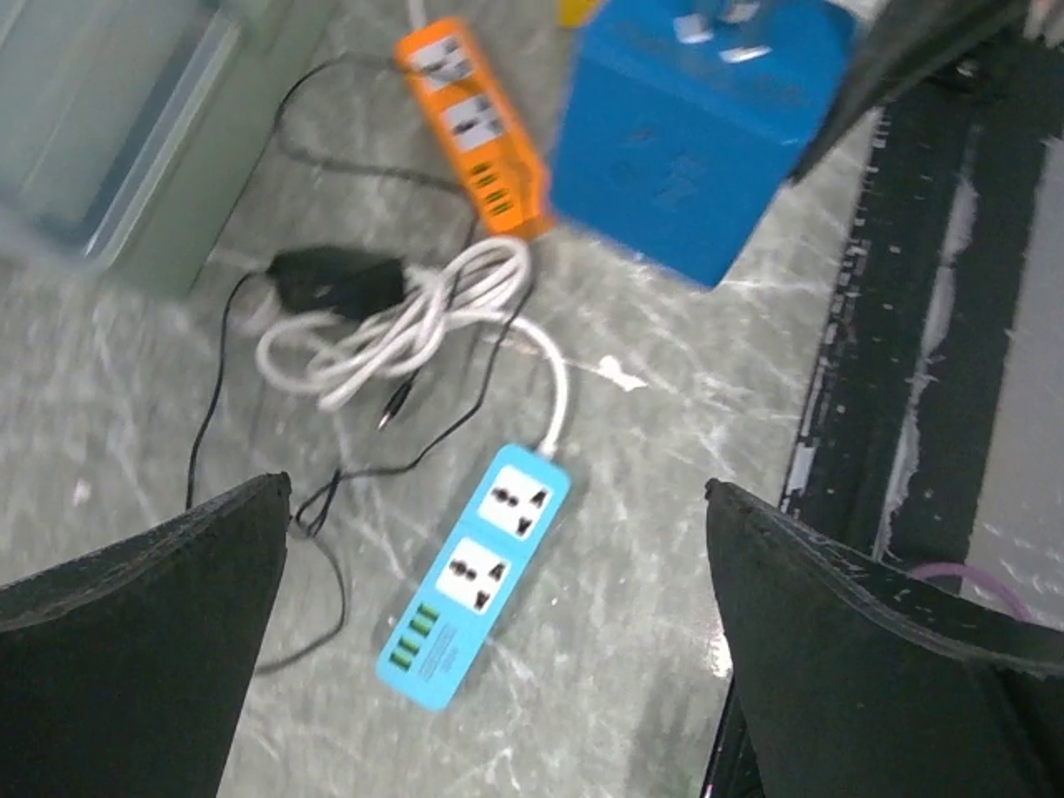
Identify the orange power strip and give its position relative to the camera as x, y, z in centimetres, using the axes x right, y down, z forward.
(-2.7, -17.2, 47.1)
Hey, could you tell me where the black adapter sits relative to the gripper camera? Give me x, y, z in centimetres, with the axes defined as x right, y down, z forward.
(-10.6, -7.1, 41.7)
